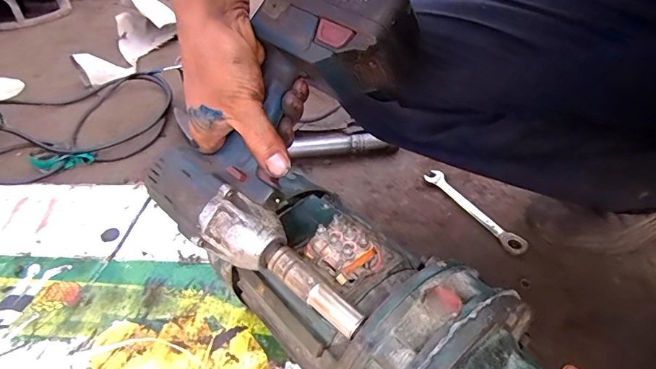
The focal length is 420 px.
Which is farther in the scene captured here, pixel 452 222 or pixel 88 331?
pixel 452 222

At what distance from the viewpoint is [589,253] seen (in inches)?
19.97

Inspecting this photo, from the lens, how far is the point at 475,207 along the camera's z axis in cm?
57.8

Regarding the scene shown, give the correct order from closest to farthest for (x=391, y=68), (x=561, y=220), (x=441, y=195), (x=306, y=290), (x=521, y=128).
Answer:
(x=306, y=290) < (x=391, y=68) < (x=521, y=128) < (x=561, y=220) < (x=441, y=195)

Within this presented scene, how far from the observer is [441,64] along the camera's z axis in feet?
1.297

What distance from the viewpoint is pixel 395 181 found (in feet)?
2.120

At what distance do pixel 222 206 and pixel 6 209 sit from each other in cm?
47.7

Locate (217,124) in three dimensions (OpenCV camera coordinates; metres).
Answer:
(-0.085, -0.046, 0.322)

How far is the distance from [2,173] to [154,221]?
1.021 ft

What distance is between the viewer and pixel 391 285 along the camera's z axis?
0.309 m

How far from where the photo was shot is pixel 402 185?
638mm

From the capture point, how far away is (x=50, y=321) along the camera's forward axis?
1.481 feet

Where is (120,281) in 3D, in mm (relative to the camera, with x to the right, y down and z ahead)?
(-243, 112, 496)

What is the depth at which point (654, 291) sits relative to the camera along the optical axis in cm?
46.5

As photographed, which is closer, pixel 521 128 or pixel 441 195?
pixel 521 128

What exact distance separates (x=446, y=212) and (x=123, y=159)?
1.738 ft

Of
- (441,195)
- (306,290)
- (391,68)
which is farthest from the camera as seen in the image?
(441,195)

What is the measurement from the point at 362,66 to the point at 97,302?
38.9 centimetres

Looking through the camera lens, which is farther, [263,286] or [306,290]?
[263,286]

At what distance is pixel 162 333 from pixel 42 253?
223 mm

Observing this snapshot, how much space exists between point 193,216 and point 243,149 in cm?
6.3

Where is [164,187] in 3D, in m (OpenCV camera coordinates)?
(-0.127, 0.002, 0.326)

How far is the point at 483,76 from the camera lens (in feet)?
1.310
